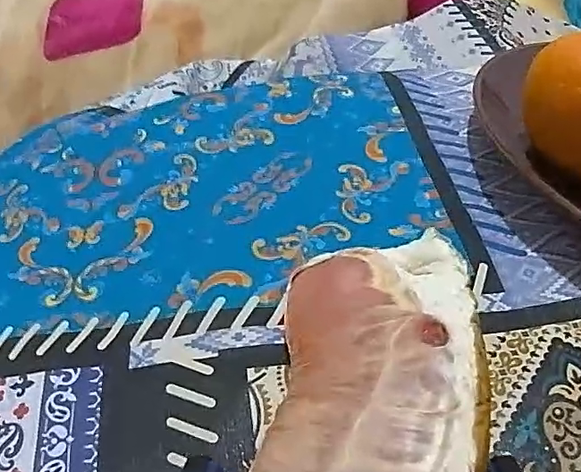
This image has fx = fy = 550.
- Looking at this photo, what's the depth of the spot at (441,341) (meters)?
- about 0.118 m
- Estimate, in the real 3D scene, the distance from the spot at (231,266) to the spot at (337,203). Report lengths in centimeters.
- about 4.4 cm
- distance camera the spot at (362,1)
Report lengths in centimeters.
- about 40.8 cm
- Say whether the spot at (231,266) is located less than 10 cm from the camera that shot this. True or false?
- false
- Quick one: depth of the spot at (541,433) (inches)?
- about 4.7 in
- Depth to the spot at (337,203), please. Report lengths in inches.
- about 7.4 in
